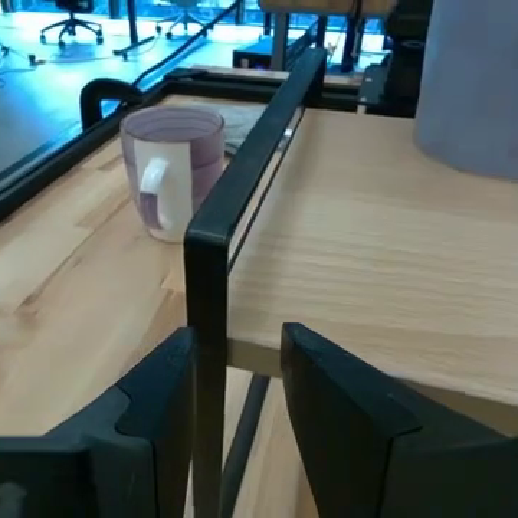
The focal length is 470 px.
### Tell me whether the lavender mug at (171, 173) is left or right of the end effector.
The answer is left.

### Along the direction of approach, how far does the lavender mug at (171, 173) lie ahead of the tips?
I'd say 0.271 m.

